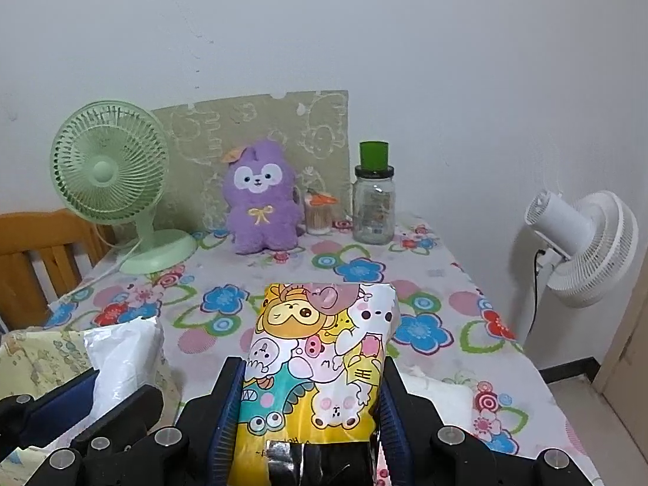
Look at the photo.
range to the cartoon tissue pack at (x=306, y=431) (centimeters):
9
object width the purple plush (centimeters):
13
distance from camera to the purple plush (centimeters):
64
